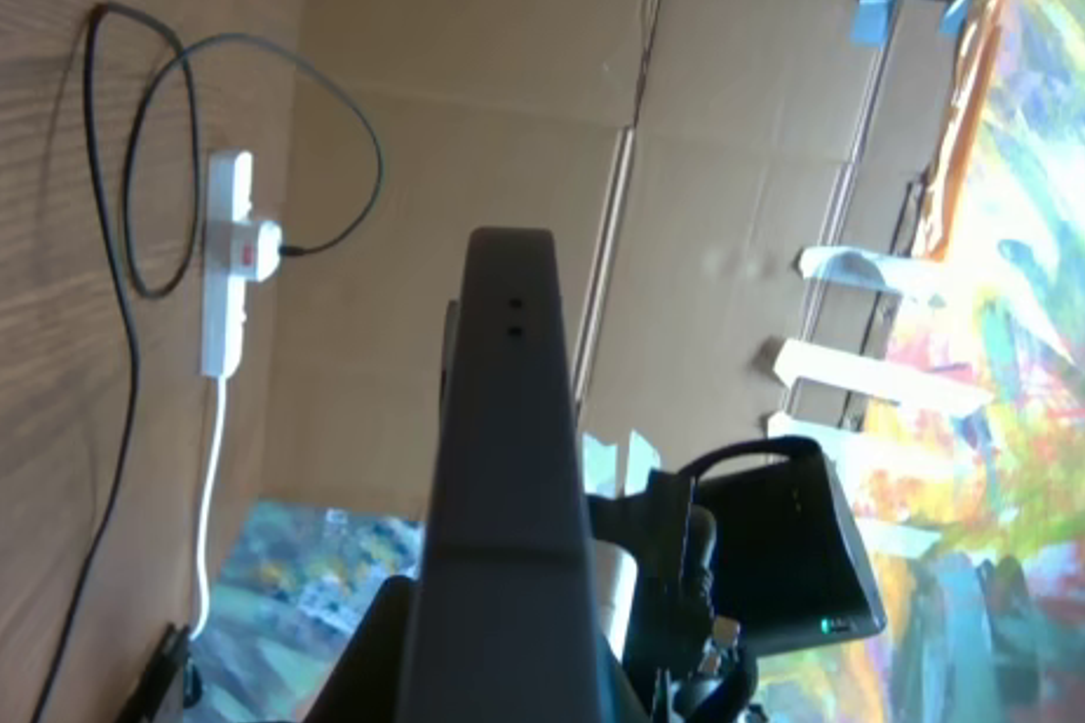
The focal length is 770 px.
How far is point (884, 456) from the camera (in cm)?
113.3
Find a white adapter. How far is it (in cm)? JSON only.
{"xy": [240, 252], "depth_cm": 66.3}
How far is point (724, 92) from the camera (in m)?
1.002
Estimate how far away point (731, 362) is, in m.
1.088
